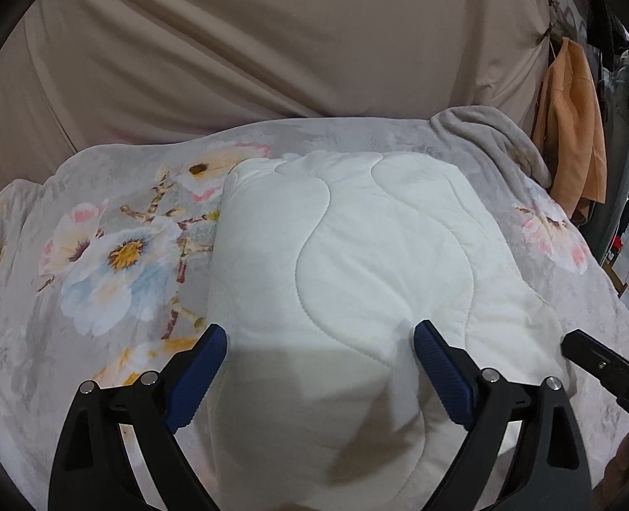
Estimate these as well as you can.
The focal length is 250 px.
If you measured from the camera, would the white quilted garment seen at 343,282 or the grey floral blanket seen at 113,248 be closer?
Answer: white quilted garment
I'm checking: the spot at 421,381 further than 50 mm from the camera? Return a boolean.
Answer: true
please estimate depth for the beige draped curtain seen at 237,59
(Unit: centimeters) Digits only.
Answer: 36.0
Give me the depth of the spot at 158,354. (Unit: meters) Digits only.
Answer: 0.199
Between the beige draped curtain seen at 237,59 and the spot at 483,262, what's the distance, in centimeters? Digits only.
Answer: 50.3
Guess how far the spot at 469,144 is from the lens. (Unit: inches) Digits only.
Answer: 17.9
